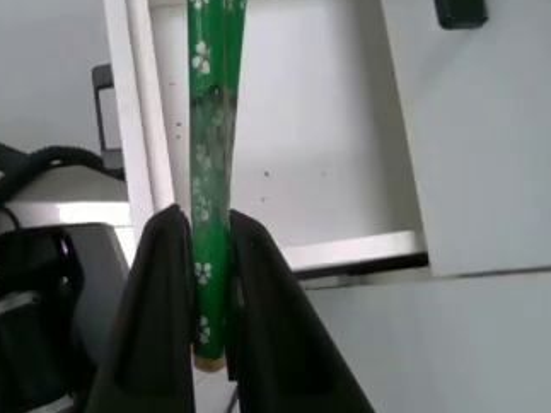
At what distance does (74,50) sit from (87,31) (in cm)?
4.3

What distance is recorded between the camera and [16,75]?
0.97 metres

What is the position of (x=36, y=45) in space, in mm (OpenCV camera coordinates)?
(-440, -300, 986)

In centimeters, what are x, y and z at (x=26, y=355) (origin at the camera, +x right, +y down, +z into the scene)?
(-33.1, 20.0, 68.9)

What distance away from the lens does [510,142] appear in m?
0.32

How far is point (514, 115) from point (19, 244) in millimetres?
601

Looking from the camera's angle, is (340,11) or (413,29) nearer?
(413,29)

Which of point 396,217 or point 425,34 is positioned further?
point 396,217

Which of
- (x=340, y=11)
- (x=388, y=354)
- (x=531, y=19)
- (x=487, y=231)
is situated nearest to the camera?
(x=531, y=19)

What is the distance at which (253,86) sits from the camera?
1.988 ft

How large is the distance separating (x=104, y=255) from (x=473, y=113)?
0.49 m

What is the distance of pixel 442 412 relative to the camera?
42.7 centimetres

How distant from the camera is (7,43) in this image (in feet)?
3.22

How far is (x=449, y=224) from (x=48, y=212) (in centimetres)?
50.7

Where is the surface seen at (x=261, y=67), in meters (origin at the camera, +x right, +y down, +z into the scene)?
(-0.017, -0.146, 0.608)

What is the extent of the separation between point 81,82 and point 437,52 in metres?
0.77

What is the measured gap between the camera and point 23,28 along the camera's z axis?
98.9 centimetres

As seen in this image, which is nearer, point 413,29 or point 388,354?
point 413,29

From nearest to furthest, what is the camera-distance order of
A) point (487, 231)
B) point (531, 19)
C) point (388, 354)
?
1. point (531, 19)
2. point (487, 231)
3. point (388, 354)

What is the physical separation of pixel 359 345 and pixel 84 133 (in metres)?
0.63

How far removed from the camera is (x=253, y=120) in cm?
59.9

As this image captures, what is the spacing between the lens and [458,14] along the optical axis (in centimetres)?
33.3

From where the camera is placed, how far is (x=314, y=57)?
617mm
